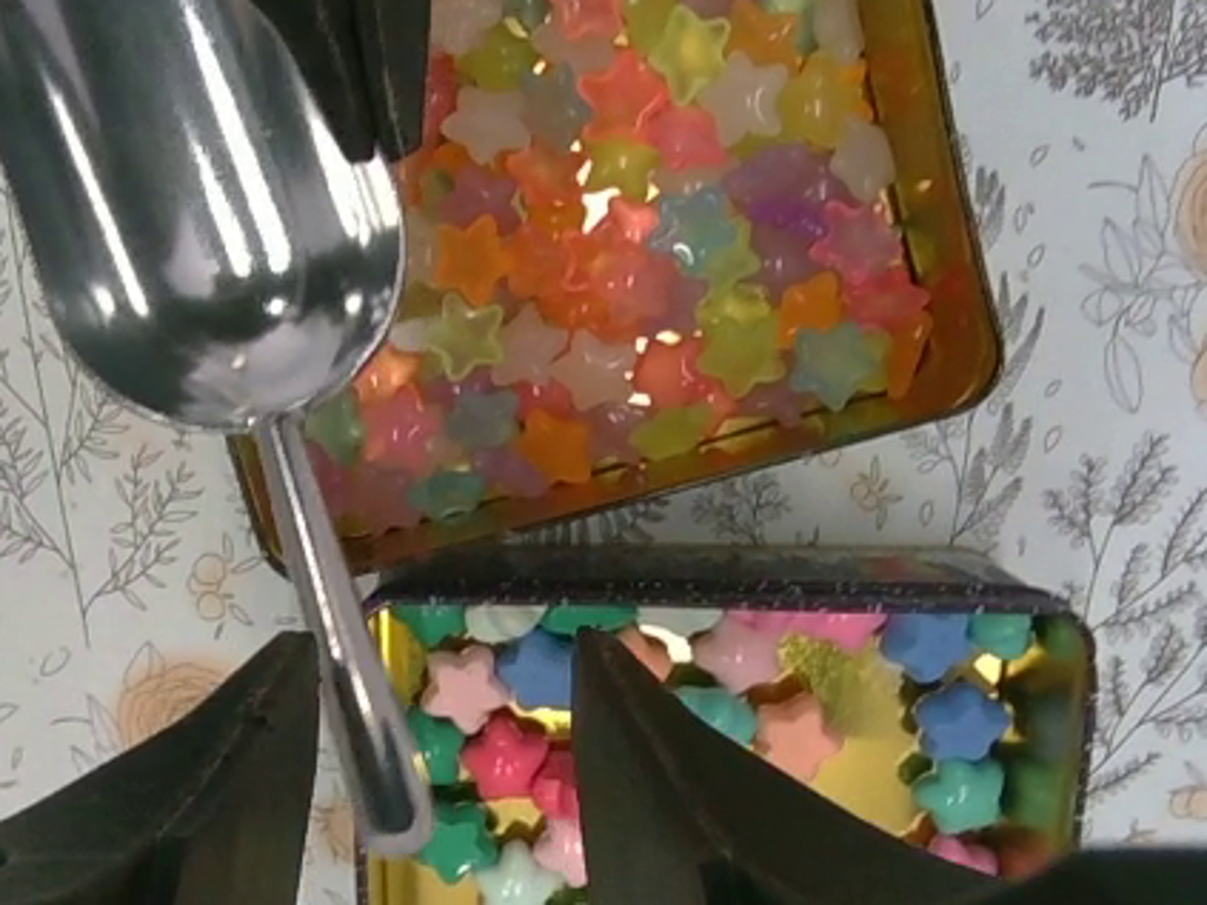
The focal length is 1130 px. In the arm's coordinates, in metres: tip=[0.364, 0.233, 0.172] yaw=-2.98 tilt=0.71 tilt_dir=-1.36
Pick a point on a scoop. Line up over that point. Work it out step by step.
Scoop: at (215, 249)
Going straight down, the gripper lands at: (476, 495)
Gap right in the image: about -0.034 m
Gap up in the image: about 0.054 m
Image right, in the arm's axes = (cos(yaw), sin(yaw)) = (cos(-2.98), sin(-2.98)) = (-0.987, -0.161)
Image up, in the arm's axes = (-sin(yaw), cos(yaw)) = (0.161, -0.987)
Move = gap right * image right + gap up * image up = -0.034 * (-0.987, -0.161) + 0.054 * (0.161, -0.987) = (0.042, -0.048) m
Goal = tip + move = (0.364, 0.233) + (0.042, -0.048) = (0.406, 0.185) m
Length of the move = sqrt(0.042^2 + (-0.048)^2) = 0.064 m
Lined up to begin with (within 0.02 m)? 0.064 >= 0.02, so no
